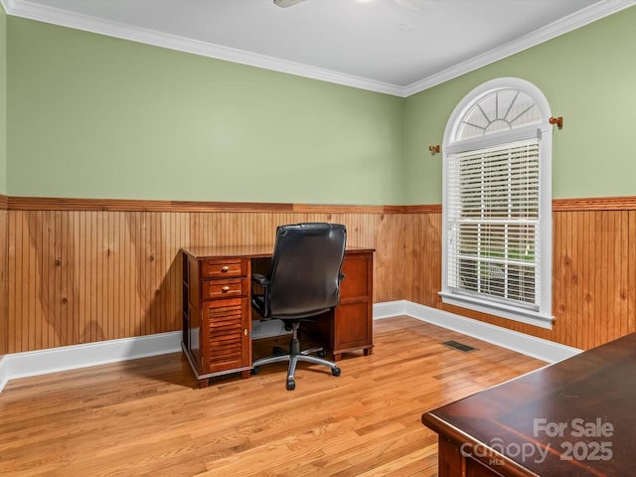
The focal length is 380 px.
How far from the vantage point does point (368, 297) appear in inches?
121

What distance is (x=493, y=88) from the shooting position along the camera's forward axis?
3.39 metres

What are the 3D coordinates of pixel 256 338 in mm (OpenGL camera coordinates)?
(-570, -931, -3508)

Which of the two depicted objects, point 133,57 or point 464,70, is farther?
point 464,70

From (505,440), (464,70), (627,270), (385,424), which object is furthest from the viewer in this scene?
(464,70)

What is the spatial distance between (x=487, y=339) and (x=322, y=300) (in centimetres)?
179

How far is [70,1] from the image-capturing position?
8.42ft

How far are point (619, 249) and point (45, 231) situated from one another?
408cm

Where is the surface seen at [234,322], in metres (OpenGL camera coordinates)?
(-0.57, -0.57, -2.57)

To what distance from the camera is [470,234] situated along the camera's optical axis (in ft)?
12.2

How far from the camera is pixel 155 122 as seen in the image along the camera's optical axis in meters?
3.08

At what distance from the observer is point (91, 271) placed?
2.89m

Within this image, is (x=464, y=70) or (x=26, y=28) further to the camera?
(x=464, y=70)

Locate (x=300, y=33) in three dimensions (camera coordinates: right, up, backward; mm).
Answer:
(-139, 1639, -3004)

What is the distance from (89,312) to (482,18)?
3.69 meters

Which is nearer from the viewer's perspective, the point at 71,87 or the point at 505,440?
the point at 505,440

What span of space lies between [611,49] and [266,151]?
273 cm

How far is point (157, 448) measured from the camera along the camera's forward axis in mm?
1840

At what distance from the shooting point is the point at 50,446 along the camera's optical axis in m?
1.86

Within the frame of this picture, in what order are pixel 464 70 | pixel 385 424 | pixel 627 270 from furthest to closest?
1. pixel 464 70
2. pixel 627 270
3. pixel 385 424

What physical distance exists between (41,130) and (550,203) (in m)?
3.87

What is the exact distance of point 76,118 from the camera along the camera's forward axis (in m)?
2.82

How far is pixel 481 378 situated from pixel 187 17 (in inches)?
132
